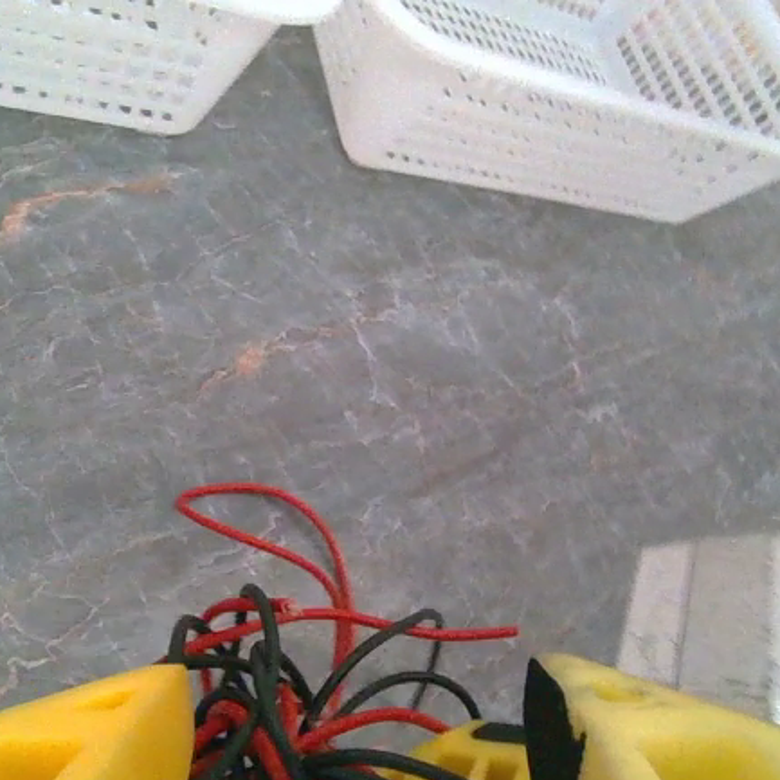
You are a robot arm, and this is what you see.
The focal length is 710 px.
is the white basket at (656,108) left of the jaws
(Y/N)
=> N
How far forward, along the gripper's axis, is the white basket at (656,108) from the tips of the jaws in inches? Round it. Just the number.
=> 12
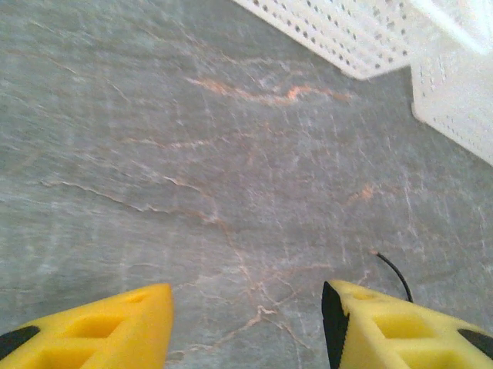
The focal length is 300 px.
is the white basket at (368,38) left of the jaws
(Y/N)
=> N
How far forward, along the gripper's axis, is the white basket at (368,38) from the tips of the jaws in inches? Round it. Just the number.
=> 8
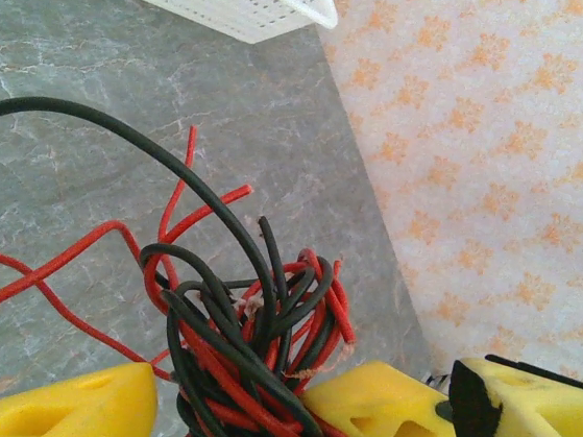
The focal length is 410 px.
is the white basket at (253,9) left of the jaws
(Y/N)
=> Y
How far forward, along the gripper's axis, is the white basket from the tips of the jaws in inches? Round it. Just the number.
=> 15
